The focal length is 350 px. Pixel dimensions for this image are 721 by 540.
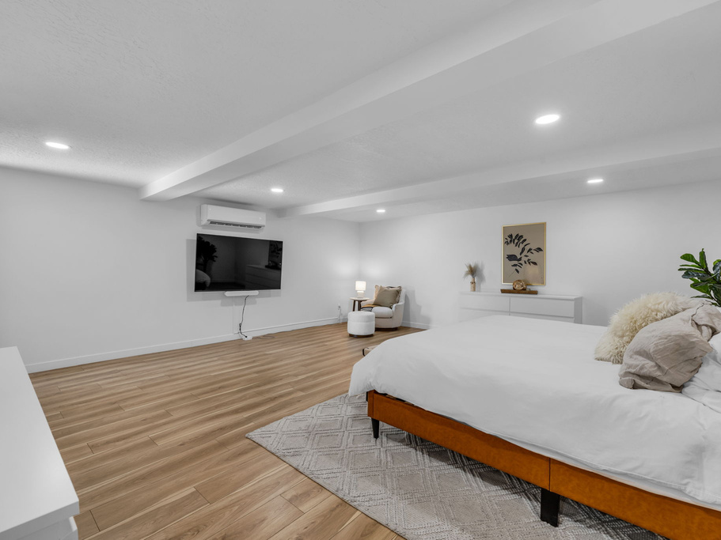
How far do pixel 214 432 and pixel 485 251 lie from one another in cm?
515

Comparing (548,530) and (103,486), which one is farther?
(103,486)

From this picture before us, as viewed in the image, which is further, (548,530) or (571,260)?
(571,260)

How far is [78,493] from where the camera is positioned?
6.49 feet

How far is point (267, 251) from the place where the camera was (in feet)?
20.7

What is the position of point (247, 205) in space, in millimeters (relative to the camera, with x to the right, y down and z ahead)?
(-1977, -1121, 6197)

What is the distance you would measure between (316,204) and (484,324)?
3663 millimetres

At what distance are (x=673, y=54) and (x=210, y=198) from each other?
18.2 feet

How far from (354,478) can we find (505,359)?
1.14 metres

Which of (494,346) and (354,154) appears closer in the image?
(494,346)

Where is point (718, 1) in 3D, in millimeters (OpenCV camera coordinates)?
(1247, -938, 1237)

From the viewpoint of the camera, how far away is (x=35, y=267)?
13.6 feet

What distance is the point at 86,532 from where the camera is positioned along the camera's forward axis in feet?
5.49

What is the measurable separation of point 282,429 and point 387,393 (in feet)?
2.98

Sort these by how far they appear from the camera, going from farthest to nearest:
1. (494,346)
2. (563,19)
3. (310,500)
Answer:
1. (494,346)
2. (310,500)
3. (563,19)

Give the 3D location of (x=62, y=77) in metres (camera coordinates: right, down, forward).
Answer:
(-1.75, -1.13, 2.07)

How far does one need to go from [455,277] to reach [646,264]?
2.81 meters

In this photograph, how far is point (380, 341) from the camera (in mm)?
5899

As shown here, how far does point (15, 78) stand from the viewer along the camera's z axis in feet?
6.80

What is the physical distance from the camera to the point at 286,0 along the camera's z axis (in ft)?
4.86

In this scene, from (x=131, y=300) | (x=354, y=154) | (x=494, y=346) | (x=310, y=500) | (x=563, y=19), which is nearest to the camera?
(x=563, y=19)

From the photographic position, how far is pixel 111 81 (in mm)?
2116

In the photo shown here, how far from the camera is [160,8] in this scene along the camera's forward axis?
1.52m
